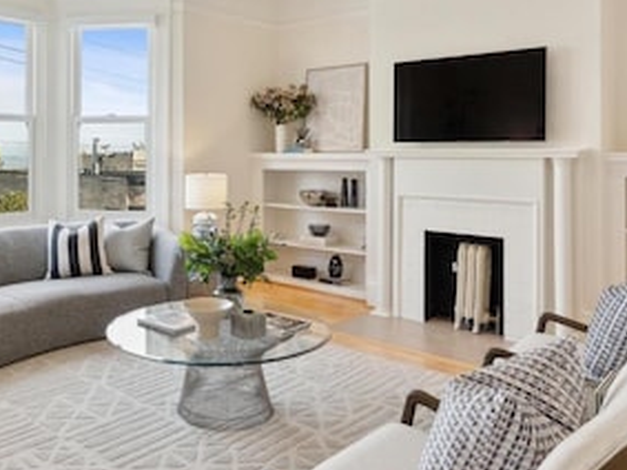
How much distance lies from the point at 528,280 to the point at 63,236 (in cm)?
320

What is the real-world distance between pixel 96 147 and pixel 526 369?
4.66m

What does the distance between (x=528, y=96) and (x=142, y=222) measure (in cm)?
284

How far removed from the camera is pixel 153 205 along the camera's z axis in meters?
5.37

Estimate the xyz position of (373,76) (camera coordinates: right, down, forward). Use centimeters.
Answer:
(46, -130, 509)

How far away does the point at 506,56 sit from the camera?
14.5ft

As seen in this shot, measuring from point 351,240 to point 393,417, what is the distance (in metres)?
2.74

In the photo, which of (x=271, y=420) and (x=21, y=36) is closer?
(x=271, y=420)

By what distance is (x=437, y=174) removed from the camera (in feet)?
15.7

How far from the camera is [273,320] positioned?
3286mm

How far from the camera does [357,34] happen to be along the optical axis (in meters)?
5.57

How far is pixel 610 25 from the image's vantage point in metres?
4.26

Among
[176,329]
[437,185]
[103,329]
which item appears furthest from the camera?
[437,185]

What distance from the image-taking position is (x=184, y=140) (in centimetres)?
528

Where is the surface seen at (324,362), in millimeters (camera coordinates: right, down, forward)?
(38, 738, 3934)

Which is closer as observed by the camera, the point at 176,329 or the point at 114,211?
the point at 176,329

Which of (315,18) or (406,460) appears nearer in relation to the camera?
(406,460)

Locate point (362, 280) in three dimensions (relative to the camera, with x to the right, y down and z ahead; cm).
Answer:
(40, 37, 583)

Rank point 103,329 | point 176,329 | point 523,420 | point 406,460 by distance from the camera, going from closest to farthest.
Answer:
point 523,420 → point 406,460 → point 176,329 → point 103,329

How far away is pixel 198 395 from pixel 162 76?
10.1ft

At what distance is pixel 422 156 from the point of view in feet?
15.8

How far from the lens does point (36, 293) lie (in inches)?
148

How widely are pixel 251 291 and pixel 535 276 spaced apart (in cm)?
241
